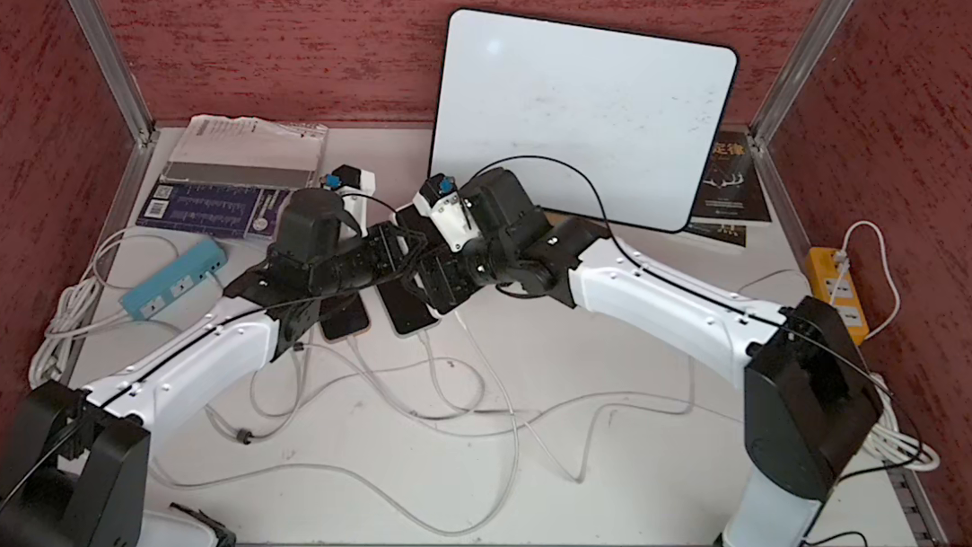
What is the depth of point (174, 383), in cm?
49.9
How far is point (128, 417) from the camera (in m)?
0.455
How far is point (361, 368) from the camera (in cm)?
93.2
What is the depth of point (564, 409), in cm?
89.6
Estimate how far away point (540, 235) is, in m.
0.689
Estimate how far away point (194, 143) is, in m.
1.175
